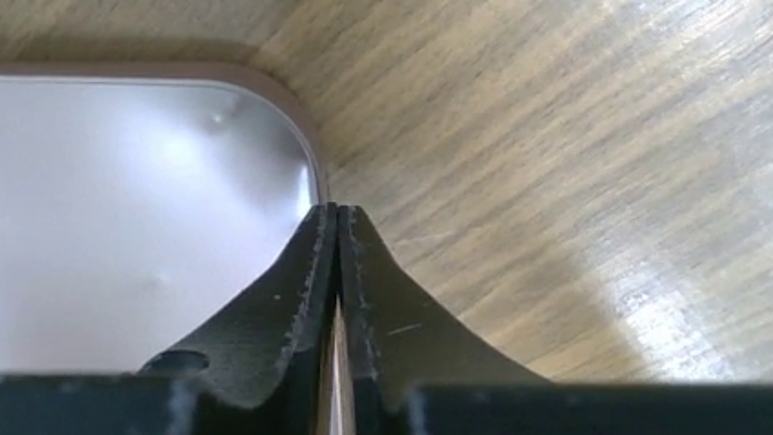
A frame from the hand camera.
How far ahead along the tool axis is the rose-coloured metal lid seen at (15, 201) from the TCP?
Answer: 28 millimeters ahead.
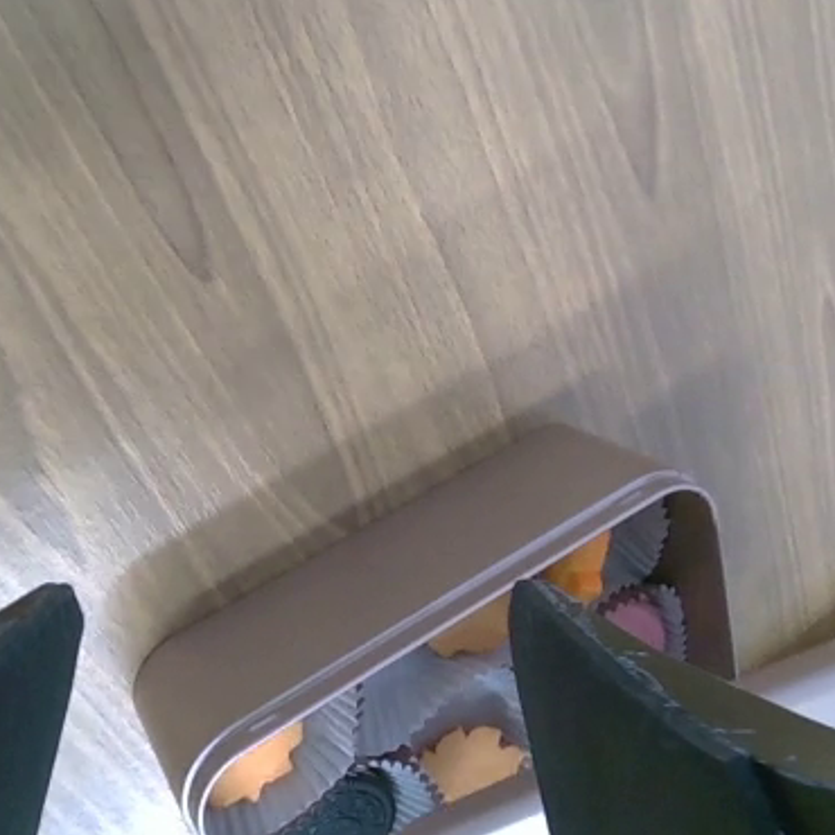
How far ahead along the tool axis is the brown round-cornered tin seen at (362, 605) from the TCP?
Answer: 58 millimeters ahead.
